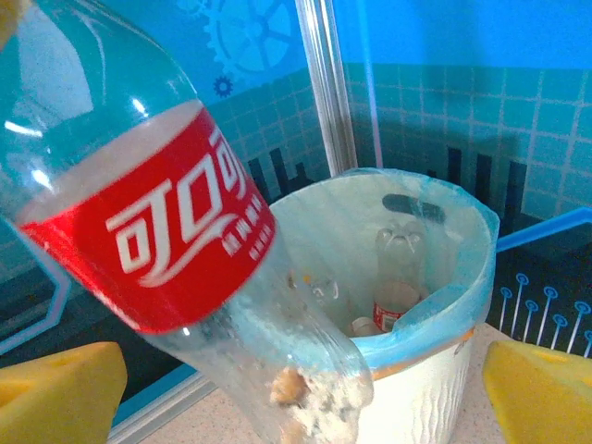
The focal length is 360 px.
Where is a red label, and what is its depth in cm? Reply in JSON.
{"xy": [169, 240], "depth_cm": 9.3}
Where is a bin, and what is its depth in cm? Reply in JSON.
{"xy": [331, 219], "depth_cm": 48.8}
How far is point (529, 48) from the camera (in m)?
0.356
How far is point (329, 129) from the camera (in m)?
0.642
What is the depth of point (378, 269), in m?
0.505
